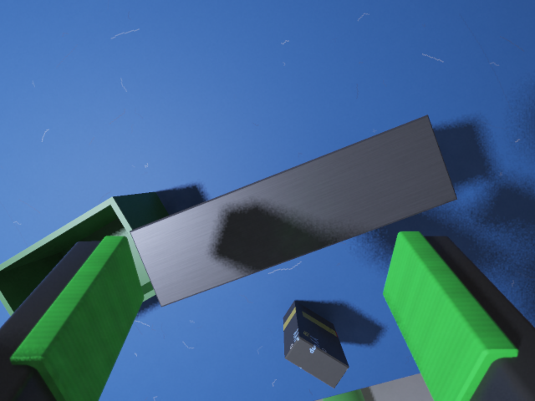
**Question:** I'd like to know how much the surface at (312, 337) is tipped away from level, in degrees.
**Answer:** 90 deg

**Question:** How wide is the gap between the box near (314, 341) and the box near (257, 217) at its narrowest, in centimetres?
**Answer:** 5.8 centimeters

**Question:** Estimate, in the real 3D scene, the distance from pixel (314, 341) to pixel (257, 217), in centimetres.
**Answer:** 10.4 centimeters

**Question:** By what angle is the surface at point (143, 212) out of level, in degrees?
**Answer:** 90 deg

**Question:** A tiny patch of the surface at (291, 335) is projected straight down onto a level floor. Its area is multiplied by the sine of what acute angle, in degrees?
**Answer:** 0 deg

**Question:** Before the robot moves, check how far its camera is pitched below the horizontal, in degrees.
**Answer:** 85 deg

